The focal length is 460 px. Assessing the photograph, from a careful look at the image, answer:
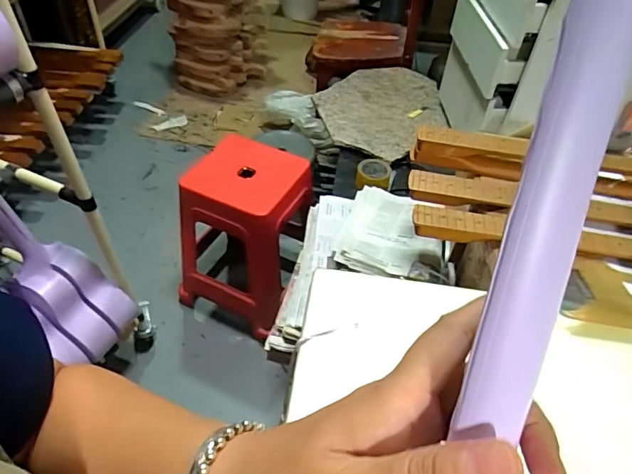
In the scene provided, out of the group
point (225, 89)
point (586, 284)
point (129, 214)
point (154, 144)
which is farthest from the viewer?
point (225, 89)

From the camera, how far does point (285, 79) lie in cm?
257.3

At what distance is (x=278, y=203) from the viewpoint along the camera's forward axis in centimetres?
114.3

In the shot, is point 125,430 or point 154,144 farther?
point 154,144

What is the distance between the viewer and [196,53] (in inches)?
92.65

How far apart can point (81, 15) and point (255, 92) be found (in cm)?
88.9

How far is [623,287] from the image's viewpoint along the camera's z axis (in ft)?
2.16

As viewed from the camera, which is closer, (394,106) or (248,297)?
(248,297)

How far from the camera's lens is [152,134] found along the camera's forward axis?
6.969ft

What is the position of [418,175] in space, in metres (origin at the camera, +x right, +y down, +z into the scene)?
(0.180, -0.108, 0.803)

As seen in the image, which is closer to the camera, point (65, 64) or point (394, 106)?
point (394, 106)

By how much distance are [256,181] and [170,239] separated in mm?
648

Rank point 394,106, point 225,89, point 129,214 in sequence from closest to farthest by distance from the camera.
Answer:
point 394,106
point 129,214
point 225,89

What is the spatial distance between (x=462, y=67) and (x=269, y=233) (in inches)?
34.29

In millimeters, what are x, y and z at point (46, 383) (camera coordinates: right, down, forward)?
(-156, 85, 266)

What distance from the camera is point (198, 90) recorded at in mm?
2425

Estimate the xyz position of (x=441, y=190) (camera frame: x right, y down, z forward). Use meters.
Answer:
(0.218, -0.081, 0.796)

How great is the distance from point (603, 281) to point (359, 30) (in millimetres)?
1653

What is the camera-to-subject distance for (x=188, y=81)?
244.2cm

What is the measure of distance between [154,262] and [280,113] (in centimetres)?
83.1

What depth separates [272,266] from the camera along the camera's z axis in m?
1.25

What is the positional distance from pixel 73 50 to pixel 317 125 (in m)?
1.28

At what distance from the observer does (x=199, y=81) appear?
2406 mm
